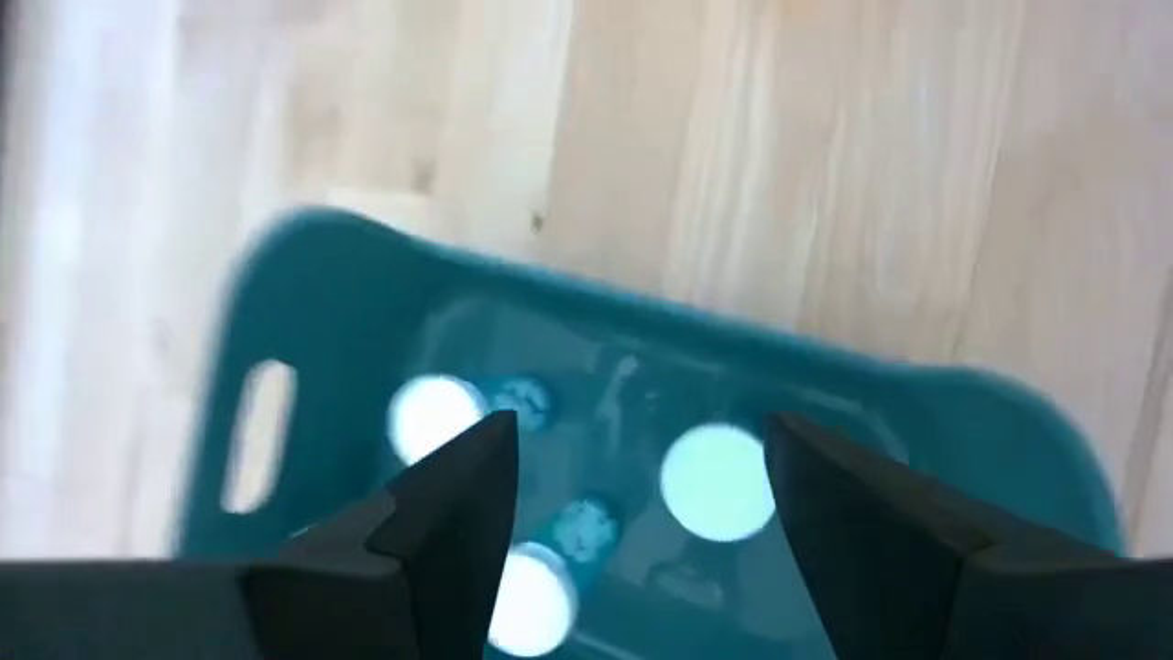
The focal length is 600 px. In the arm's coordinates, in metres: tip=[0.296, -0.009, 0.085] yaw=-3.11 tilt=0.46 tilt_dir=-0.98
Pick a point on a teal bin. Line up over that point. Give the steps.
Teal bin: at (330, 292)
Going straight down, the gripper lands at: (693, 402)
Gap right in the image ~ -0.101 m
Gap up in the image ~ 0.034 m
Image right, in the arm's axes = (cos(yaw), sin(yaw)) = (cos(-3.11), sin(-3.11)) = (-1.000, -0.032)
Image up, in the arm's axes = (-sin(yaw), cos(yaw)) = (0.032, -1.000)
Move = gap right * image right + gap up * image up = -0.101 * (-1.000, -0.032) + 0.034 * (0.032, -1.000) = (0.102, -0.031) m
Target = tip + move = (0.296, -0.009) + (0.102, -0.031) = (0.398, -0.040) m
Length of the move = sqrt(0.102**2 + (-0.031)**2) = 0.107 m
Lined up before moving (within 0.02 m)? 0.107 >= 0.02, so no
